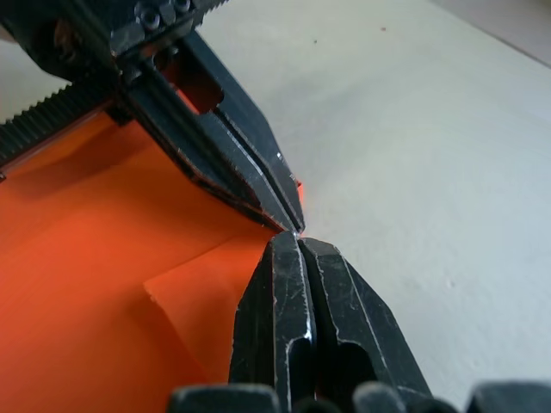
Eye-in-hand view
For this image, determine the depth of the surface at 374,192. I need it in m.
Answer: approx. 0.140 m
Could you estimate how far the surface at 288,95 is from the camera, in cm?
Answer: approx. 17.0 cm
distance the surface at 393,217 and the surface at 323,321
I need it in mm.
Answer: approx. 81 mm
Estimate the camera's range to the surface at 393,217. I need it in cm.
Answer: approx. 13.4 cm
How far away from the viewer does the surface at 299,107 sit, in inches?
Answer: approx. 6.5 in
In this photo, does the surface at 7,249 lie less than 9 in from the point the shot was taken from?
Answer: yes
